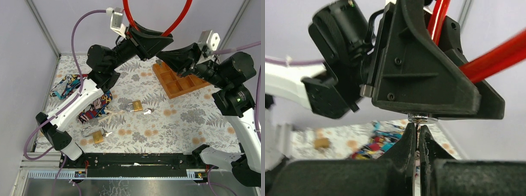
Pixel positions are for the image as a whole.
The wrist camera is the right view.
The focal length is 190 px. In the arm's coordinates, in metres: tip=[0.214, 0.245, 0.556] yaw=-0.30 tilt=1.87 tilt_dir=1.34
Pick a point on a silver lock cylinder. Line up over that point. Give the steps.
Silver lock cylinder: at (421, 117)
Where the gripper would land: (418, 128)
Offset right in the image: about -0.001 m
Offset up in the image: about -0.007 m (measured parallel to the ground, though from here the point appears above the landing spot)
Image right, in the arm's axes = (cos(yaw), sin(yaw)) = (cos(-0.30), sin(-0.30)) = (0.955, -0.296)
Image up, in the arm's axes = (-sin(yaw), cos(yaw)) = (0.296, 0.955)
Move = offset right * image right + offset up * image up = -0.001 * (0.955, -0.296) + (-0.007) * (0.296, 0.955) = (-0.003, -0.006) m
Goal = tip + move = (0.214, 0.245) + (-0.003, -0.006) = (0.211, 0.239) m
Length of the move = sqrt((-0.003)^2 + (-0.006)^2) = 0.007 m
Lined up before moving (within 0.02 m)? 0.007 < 0.02, so yes
